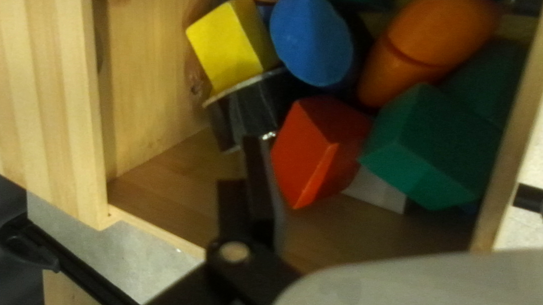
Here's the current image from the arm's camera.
How much distance separates the camera from pixel (144, 107)?
275 mm
Would you say the yellow block at (232, 44) sits under 120 mm away from the camera?
nope
Quick one: depth of the open drawer at (537, 86)?
140 mm
What is the direct line distance between the open drawer at (537, 86) and the yellow block at (232, 44)?
154 mm
